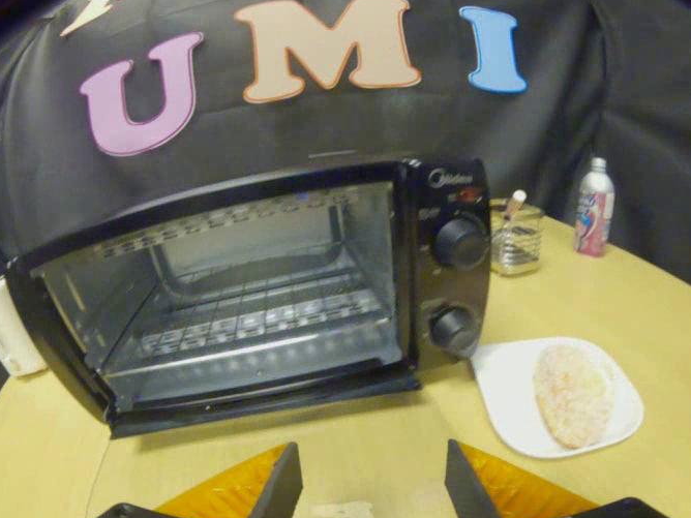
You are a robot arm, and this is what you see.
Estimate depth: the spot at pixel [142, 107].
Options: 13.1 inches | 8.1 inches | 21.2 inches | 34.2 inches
21.2 inches
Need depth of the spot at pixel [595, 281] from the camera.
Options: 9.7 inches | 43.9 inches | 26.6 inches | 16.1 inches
16.1 inches
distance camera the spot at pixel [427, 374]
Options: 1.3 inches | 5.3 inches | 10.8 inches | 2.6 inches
10.8 inches
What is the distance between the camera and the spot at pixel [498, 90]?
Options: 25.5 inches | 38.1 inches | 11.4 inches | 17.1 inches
25.5 inches
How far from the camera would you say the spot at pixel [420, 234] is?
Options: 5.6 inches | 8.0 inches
8.0 inches
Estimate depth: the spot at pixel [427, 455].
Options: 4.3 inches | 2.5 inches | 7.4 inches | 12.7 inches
7.4 inches
